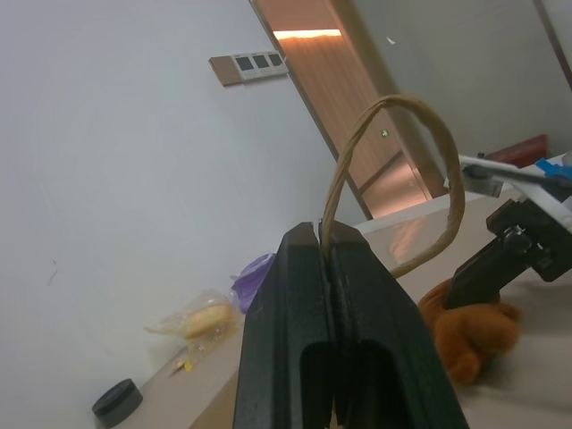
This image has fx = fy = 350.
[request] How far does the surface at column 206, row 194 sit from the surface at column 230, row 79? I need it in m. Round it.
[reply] 0.32 meters
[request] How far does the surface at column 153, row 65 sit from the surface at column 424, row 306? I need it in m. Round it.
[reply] 0.82 meters
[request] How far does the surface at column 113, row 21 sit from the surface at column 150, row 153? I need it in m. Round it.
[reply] 0.32 meters
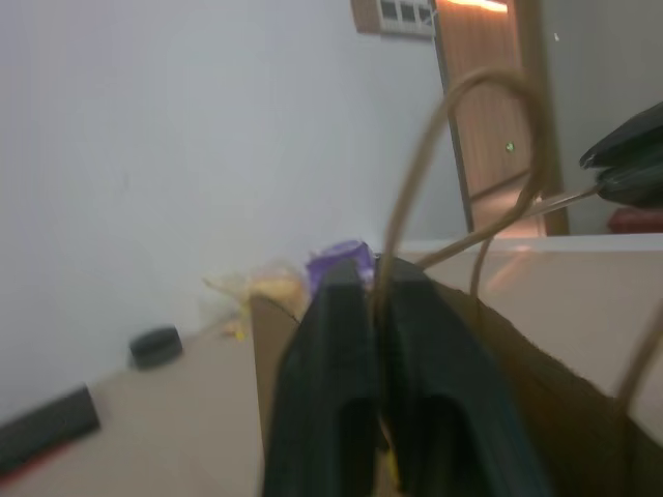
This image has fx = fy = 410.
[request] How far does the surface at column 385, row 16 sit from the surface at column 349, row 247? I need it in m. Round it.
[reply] 0.55 meters
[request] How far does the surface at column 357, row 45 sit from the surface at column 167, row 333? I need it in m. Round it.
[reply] 0.75 meters
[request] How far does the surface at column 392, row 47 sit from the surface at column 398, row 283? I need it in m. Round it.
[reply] 1.07 meters
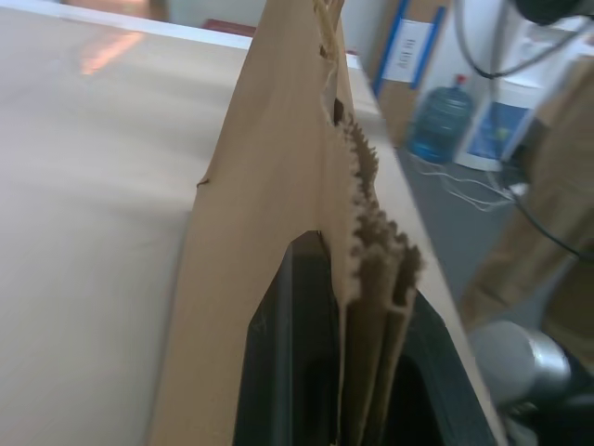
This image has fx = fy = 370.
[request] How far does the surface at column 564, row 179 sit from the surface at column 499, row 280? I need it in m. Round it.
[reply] 0.29 meters
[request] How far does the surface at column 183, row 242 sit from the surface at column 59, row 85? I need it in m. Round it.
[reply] 0.29 meters
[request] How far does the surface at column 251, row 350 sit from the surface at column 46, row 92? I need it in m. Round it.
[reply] 0.44 meters
